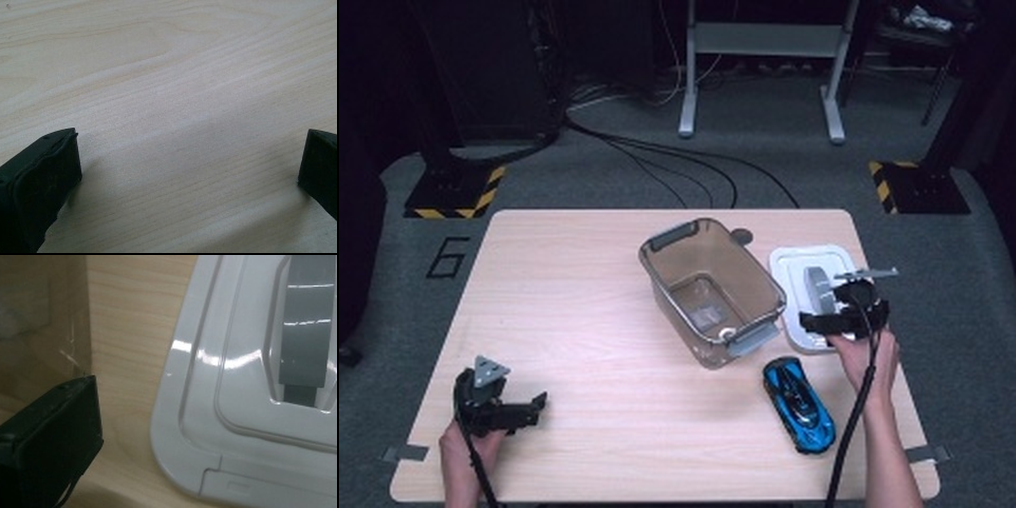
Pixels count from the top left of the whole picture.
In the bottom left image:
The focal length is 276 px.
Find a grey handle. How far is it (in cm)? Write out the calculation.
Location: (311, 350)
Edges: (282, 323), (332, 327)
Apparent size = √((332 − 282)² + (327 − 323)²) = 50 px
Real size ≈ 2.5 cm
Depth = focal length × real size ÷ apparent size = 276 × 2.5 ÷ 50 = 13.8 cm
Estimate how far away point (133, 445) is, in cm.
16.7
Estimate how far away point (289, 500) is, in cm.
14.7
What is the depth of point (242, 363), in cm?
18.1
